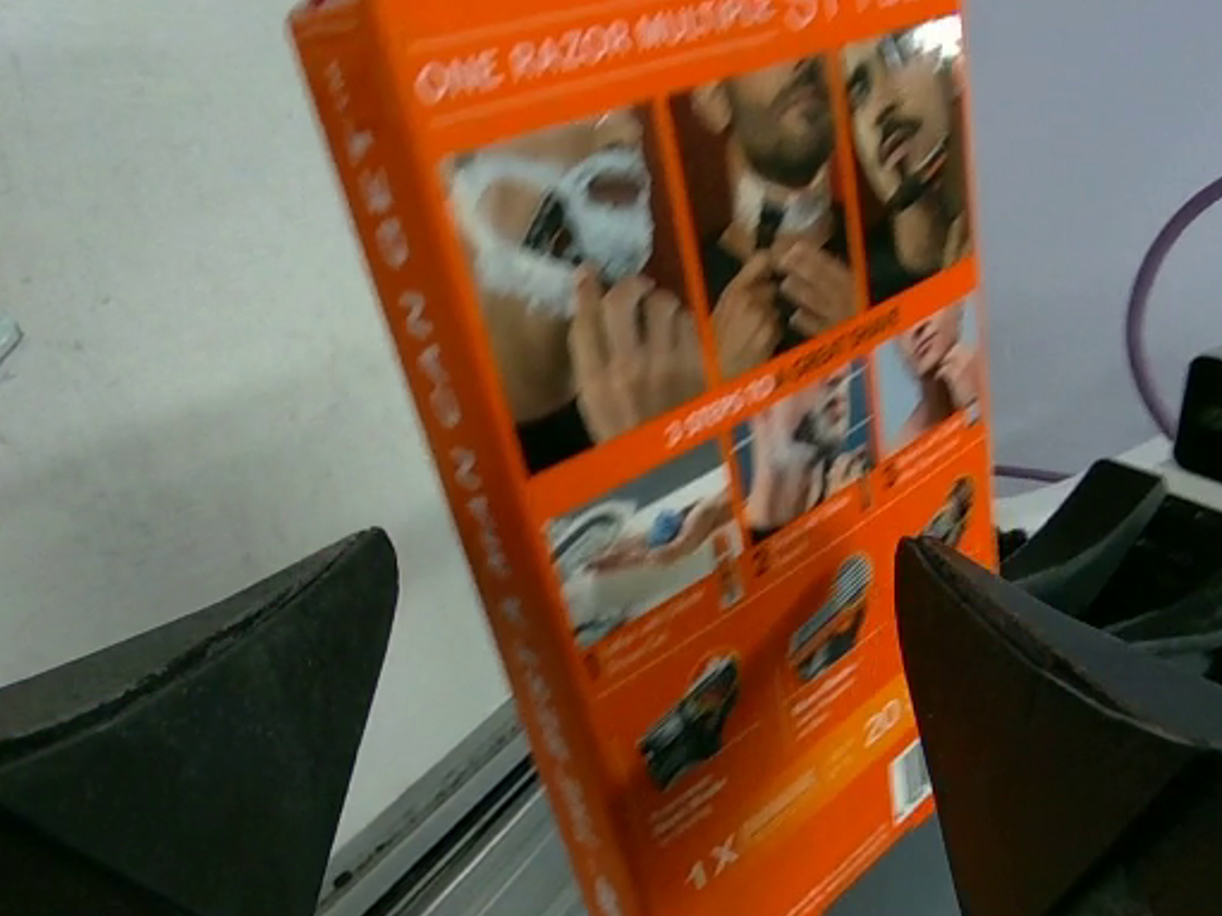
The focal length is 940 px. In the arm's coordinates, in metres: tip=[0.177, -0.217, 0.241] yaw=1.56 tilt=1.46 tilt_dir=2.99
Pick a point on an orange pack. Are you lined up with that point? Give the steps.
Orange pack: at (644, 125)
Spot straight below the gripper: (647, 549)
Gap right in the picture: about -0.040 m
Gap up in the picture: about 0.038 m
Picture right, in the arm's axes = (cos(yaw), sin(yaw)) = (cos(1.56), sin(1.56)) = (0.011, 1.000)
Picture up, in the arm's axes = (-sin(yaw), cos(yaw)) = (-1.000, 0.011)
Move = gap right * picture right + gap up * picture up = -0.040 * (0.011, 1.000) + 0.038 * (-1.000, 0.011) = (-0.038, -0.040) m
Goal = tip + move = (0.177, -0.217) + (-0.038, -0.040) = (0.139, -0.257) m
Length of the move = sqrt((-0.038)^2 + (-0.040)^2) = 0.055 m
Lined up (within 0.02 m)? 0.055 >= 0.02, so no
